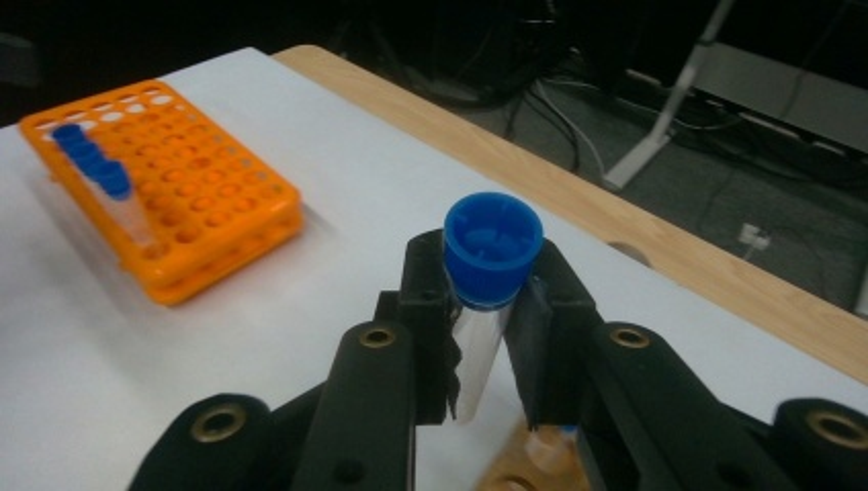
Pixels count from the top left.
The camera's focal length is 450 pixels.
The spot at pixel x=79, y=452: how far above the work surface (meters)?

0.000 meters

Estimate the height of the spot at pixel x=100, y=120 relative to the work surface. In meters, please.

0.046 meters

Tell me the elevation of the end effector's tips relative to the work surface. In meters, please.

0.196 meters

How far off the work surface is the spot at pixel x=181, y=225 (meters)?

0.047 meters

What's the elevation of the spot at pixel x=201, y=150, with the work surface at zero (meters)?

0.047 meters

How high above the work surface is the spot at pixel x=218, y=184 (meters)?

0.047 meters

